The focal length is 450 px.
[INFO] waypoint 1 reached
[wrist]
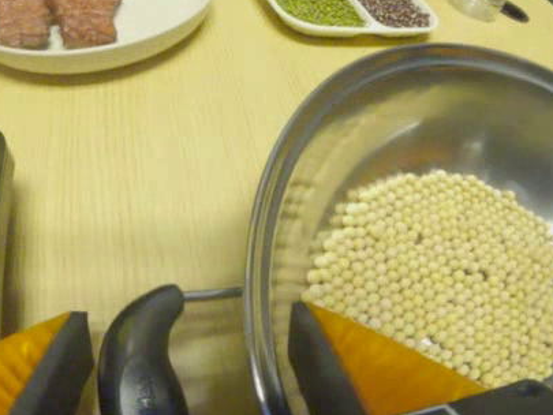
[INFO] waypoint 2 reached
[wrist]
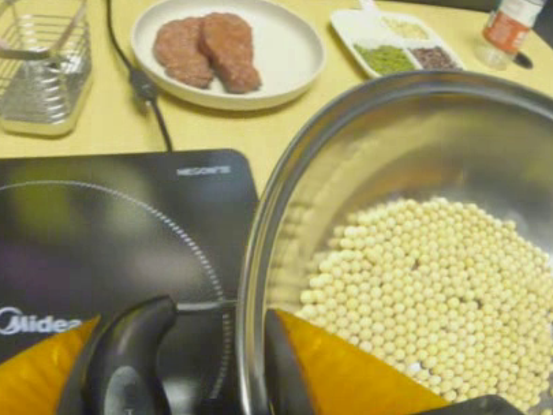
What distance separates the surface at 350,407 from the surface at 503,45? It's about 59.1 cm.
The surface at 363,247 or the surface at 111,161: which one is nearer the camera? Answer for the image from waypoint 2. The surface at 363,247 is closer.
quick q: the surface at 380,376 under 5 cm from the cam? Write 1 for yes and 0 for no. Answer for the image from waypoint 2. 0
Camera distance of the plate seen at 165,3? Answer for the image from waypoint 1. The plate seen at 165,3 sits about 30.9 cm away.
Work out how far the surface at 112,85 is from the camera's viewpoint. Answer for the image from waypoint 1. Close to 26.0 cm.
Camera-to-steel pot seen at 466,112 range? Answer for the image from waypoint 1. 23.0 cm, roughly.
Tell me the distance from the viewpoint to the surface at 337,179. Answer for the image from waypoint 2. Looks like 21.8 cm.
